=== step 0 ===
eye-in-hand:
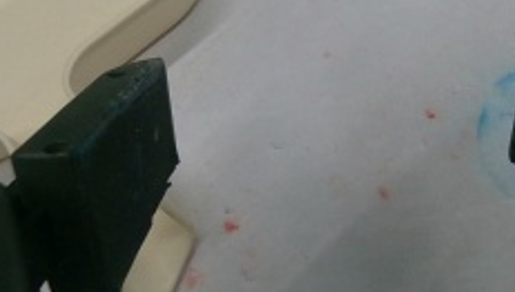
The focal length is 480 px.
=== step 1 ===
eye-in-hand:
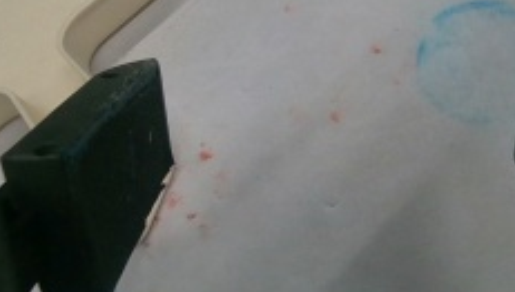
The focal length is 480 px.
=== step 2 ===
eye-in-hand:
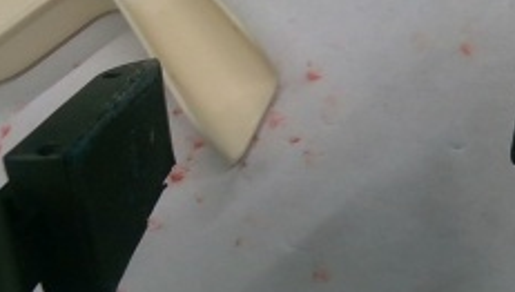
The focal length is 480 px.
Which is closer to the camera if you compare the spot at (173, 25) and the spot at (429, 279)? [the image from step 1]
It's the spot at (429, 279).
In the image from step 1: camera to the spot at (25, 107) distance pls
That's 189 millimetres.
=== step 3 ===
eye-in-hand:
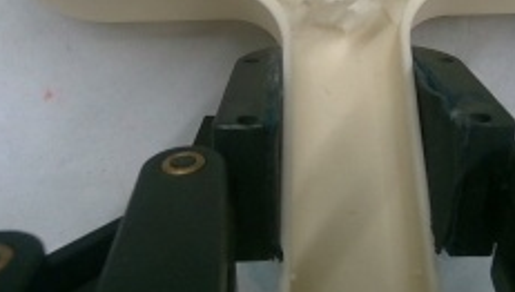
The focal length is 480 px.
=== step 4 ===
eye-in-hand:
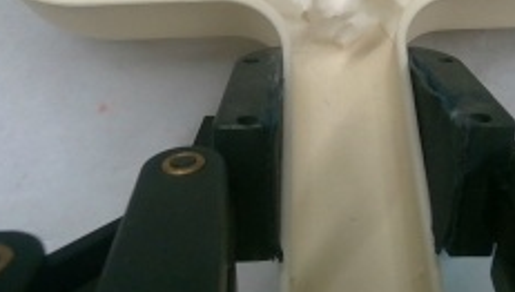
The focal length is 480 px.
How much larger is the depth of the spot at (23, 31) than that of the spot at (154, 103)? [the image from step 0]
The spot at (23, 31) sits 104 millimetres further back.
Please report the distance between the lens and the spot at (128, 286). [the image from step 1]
It's roughly 155 millimetres from the lens.
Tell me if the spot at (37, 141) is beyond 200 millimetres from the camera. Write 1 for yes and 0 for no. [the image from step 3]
0
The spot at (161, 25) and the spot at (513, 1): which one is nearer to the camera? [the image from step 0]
The spot at (513, 1) is closer.
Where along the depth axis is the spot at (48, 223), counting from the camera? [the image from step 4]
It's 137 millimetres away.
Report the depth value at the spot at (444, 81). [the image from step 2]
About 130 millimetres.
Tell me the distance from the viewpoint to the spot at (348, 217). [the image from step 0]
That's 136 millimetres.
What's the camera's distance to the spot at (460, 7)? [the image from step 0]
I'd estimate 156 millimetres.
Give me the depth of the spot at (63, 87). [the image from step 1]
It's 202 millimetres away.
